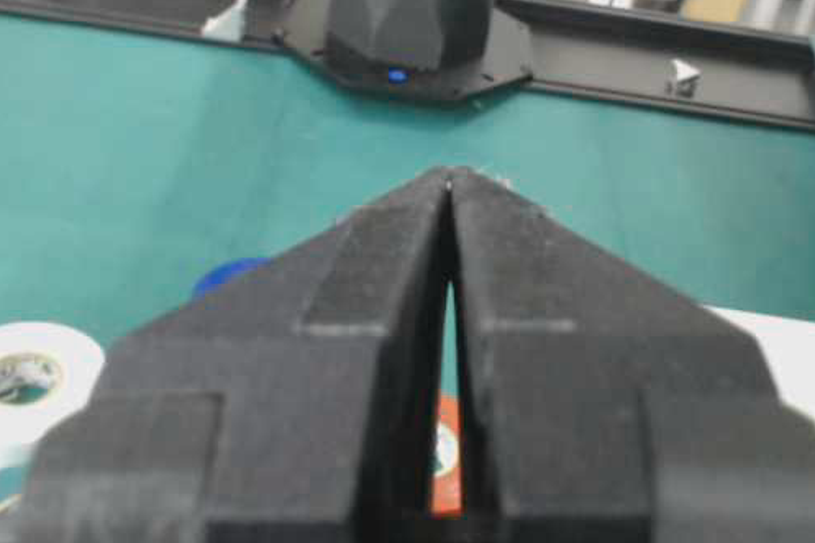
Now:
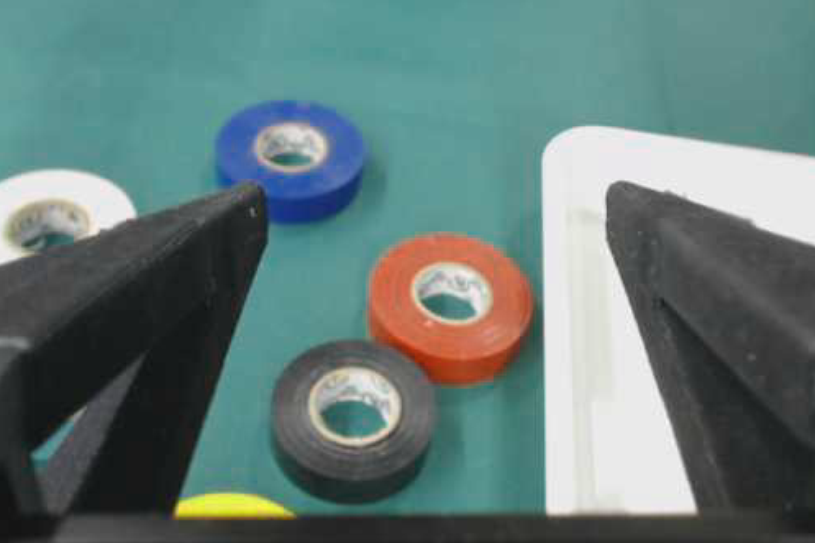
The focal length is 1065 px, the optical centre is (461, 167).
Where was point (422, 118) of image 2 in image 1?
hidden
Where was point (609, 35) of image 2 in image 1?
[572, 200]
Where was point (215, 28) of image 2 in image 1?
[194, 189]
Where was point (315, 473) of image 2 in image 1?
out of view
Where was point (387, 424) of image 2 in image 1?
out of view
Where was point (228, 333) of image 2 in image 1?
on the gripper
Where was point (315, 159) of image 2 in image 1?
hidden
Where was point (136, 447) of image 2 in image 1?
on the gripper
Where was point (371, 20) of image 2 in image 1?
[345, 183]
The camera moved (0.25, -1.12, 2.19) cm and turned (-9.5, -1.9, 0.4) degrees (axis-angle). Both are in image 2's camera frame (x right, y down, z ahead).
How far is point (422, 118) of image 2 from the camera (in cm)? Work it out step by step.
In image 1: hidden, so can't triangulate
Depth ≈ 57.6 cm
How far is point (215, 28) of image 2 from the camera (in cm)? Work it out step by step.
In image 1: (194, 189)
Lens distortion: small
Corrected for the turn = (194, 189) rotated by (9.5, 1.9, -0.4) degrees = (228, 14)
Shift in y = 14 - 28 = -14 px
Pixels from centre = 14 - 167 = -153 px
Depth = (focal length * move down - pixels from centre * move ahead) / shift = (1065 * (-1.12) - (-153) * 2.19) / (-14) = (-1192.8 - (-335.07)) / (-14) = -857.73 / (-14) = 61.3 cm
